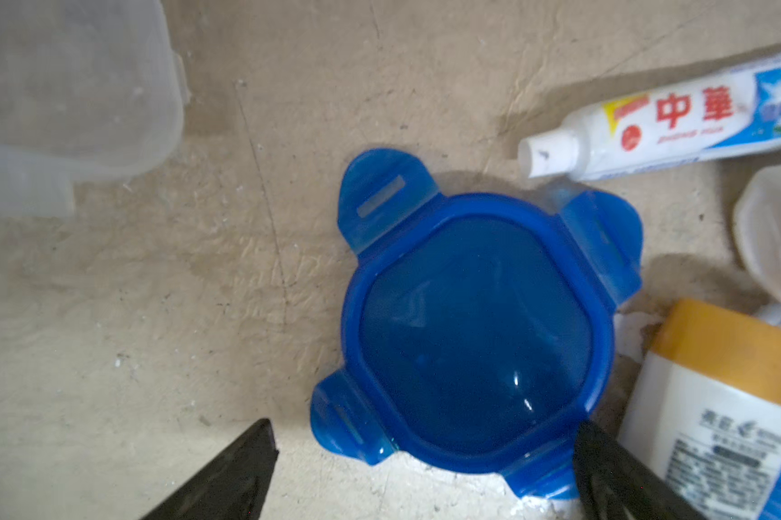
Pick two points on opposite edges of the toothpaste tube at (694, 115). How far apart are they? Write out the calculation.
Real span ≈ 2.2 cm
Edge pixels: (685, 81), (707, 160)
Apparent span = sqrt((707 - 685)^2 + (160 - 81)^2) = 82 px
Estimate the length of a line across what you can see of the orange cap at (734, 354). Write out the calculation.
Real span ≈ 1.9 cm
Edge pixels: (724, 383), (749, 316)
Apparent span = sqrt((749 - 724)^2 + (383 - 316)^2) = 72 px
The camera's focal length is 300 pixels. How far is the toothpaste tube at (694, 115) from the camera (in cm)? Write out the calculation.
Distance from the camera = focal length * real span / apparent span = 300 * 2.2 / 82 = 8.0 cm
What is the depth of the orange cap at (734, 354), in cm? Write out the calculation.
Distance from the camera = focal length * real span / apparent span = 300 * 1.9 / 72 = 7.9 cm
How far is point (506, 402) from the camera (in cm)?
10.0
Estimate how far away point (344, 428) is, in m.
0.102
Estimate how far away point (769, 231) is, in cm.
8.5
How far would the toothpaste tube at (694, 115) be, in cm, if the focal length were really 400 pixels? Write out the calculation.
Distance from the camera = focal length * real span / apparent span = 400 * 2.2 / 82 = 10.7 cm
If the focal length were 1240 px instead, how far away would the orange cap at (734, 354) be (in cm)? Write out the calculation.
Distance from the camera = focal length * real span / apparent span = 1240 * 1.9 / 72 = 32.7 cm
